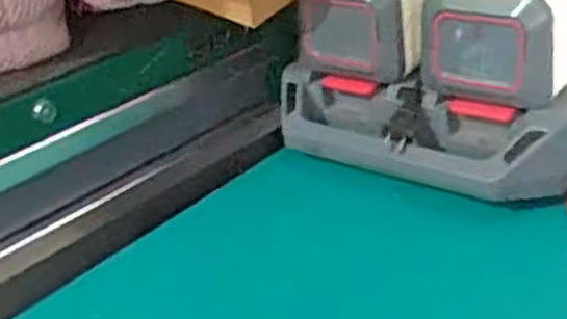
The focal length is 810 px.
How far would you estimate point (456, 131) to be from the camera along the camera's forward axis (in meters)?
0.717

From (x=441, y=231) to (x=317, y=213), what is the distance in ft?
0.431

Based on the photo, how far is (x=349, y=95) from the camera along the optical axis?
77.0 centimetres

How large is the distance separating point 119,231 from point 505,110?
1.203ft

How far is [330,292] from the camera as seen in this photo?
79.0 centimetres

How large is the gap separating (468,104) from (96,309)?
358 mm

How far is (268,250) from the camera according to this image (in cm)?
76.4

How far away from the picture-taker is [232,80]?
824mm

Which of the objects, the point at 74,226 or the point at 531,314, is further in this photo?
the point at 531,314

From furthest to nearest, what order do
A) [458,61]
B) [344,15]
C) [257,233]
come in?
1. [344,15]
2. [257,233]
3. [458,61]

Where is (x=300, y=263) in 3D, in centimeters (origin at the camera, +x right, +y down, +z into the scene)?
(1.6, 9.9, 77.8)

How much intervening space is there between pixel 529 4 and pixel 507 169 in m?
0.129

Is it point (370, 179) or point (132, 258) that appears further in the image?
point (370, 179)

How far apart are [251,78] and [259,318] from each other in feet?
0.808

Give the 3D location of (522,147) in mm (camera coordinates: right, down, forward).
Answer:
(188, -10, 639)

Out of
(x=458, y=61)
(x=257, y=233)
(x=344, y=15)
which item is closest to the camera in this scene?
(x=458, y=61)

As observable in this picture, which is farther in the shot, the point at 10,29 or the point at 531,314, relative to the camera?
the point at 531,314

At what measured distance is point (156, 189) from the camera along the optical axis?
0.788 metres

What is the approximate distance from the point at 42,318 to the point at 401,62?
1.218 feet

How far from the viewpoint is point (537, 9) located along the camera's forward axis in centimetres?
62.1

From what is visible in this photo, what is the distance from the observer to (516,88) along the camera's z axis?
65.1 cm

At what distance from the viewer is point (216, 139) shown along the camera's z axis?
830 mm

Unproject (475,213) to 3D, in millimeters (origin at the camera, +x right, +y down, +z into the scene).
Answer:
(192, 54, 814)
